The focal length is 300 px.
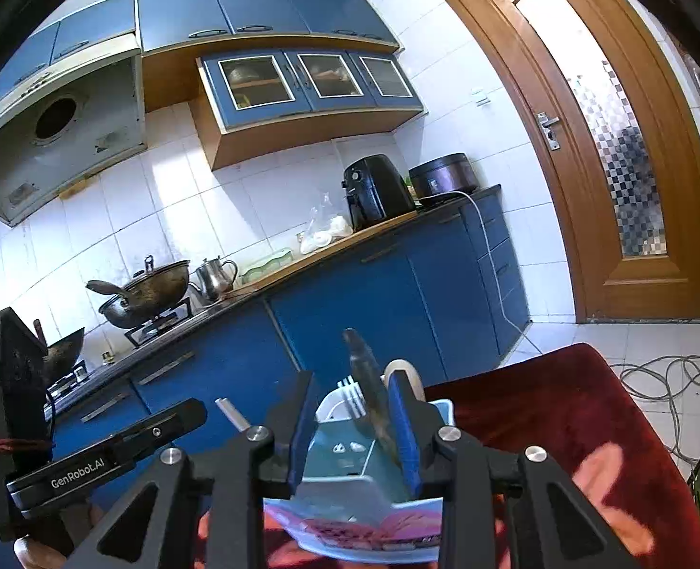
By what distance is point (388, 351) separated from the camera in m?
0.864

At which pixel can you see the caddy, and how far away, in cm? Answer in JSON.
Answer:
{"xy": [363, 523], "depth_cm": 15.9}

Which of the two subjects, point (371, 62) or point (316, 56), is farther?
point (371, 62)

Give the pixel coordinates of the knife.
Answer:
[367,384]

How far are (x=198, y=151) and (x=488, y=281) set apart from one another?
4.555 feet

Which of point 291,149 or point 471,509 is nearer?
point 471,509

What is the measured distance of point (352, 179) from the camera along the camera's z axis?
113.9cm

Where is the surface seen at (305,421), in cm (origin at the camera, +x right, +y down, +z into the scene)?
(-1.4, 4.4, 8.6)

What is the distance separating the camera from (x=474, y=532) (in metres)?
0.041

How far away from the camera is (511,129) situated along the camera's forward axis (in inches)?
43.11

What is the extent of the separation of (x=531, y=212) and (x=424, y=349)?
89.5 cm

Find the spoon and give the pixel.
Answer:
[405,370]

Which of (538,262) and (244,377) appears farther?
(538,262)

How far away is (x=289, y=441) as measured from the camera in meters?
0.073

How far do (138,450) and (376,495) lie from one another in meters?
0.140

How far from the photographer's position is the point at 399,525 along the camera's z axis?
0.501ft

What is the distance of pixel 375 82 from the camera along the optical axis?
1.202 metres

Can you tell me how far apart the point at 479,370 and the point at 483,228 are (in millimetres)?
625

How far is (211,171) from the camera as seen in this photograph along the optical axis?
1.088 meters

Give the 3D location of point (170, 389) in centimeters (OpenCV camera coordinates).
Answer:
(-40.4, 22.7, 53.6)
